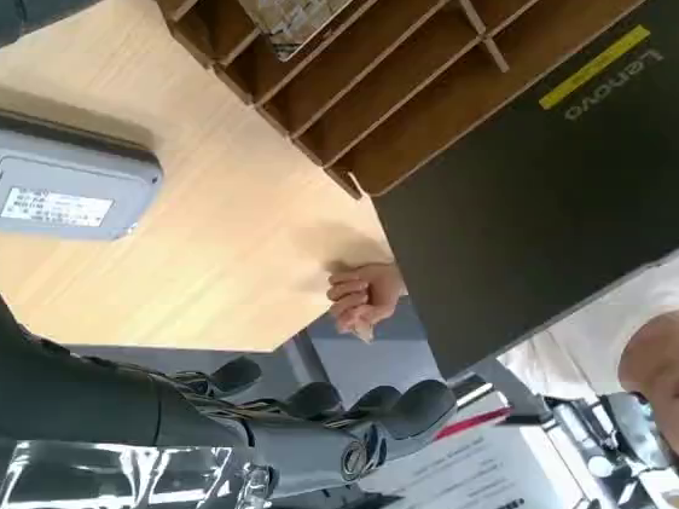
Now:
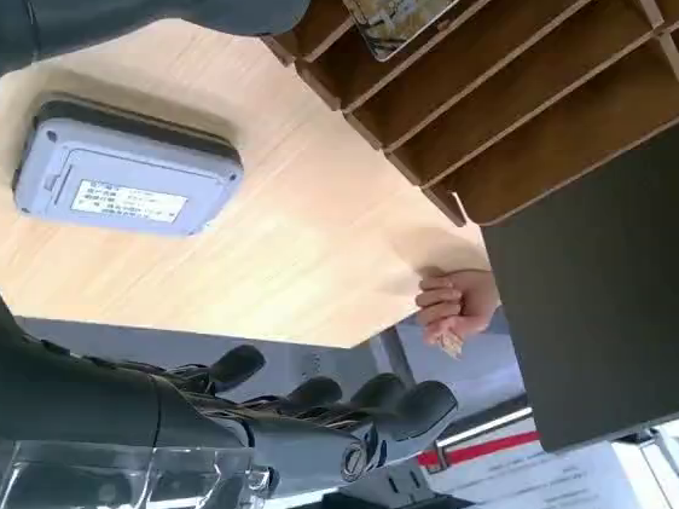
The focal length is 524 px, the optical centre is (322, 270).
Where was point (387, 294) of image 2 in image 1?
[301, 292]
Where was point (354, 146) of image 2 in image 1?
[264, 146]
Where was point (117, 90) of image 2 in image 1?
[44, 101]
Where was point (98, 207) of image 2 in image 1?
[27, 214]
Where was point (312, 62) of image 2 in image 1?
[227, 65]
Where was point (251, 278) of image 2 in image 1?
[174, 283]
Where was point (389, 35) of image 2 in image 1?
[288, 41]
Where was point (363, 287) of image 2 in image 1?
[278, 286]
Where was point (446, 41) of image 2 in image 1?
[332, 46]
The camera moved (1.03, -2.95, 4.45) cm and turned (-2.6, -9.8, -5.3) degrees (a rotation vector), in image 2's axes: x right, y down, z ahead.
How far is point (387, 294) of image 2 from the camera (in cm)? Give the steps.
Match in image 1: (301, 292)
Lens distortion: small
Without the rotation = (301, 292) rotated by (2.6, 9.8, 5.3) degrees = (390, 270)
Disparity in y = 270 - 294 = -24 px
Pixels from centre = 270 - 270 = 0 px
Depth = (focal length × move down - pixels from centre × move ahead) / disparity = (524 × (-2.95) - 0 × 4.45) / (-24) = (-1545.8 - 0) / (-24) = -1545.8 / (-24) = 64.4 cm
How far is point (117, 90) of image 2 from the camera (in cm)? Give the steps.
Match in image 1: (44, 101)
Lens distortion: small
Without the rotation = (44, 101) rotated by (2.6, 9.8, 5.3) degrees = (163, 67)
Disparity in x = 163 - 117 = 46 px
Pixels from centre = 163 - 322 = -159 px
Depth = (focal length × move right - pixels from centre × move ahead) / disparity = (524 × 1.03 - (-159) × 4.45) / 46 = (539.72 - (-707.55)) / 46 = 1247.27 / 46 = 27.1 cm
